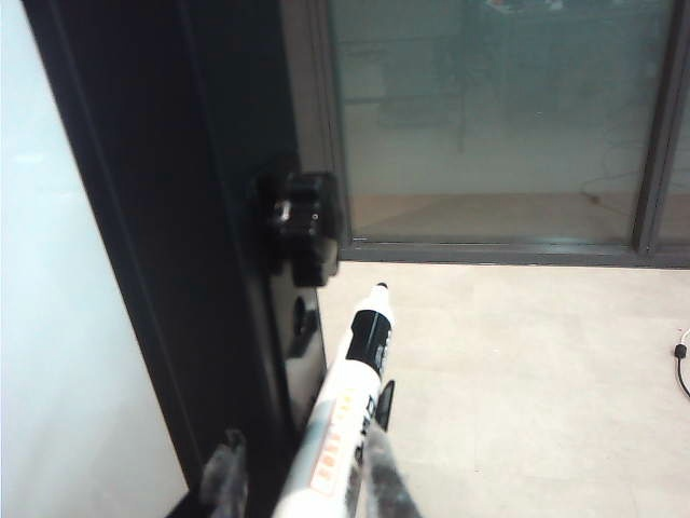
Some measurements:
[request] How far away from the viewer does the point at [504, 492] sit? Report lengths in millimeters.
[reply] Around 1035 mm.
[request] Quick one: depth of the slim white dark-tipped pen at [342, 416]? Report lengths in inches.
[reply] Around 4.1 in.
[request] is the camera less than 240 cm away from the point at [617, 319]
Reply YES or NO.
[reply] YES.
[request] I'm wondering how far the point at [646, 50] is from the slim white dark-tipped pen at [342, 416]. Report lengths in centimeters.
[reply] Around 175.4 cm.
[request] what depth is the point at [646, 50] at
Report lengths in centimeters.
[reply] Around 147.0 cm.
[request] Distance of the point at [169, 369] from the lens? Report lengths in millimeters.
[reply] Around 97 mm.
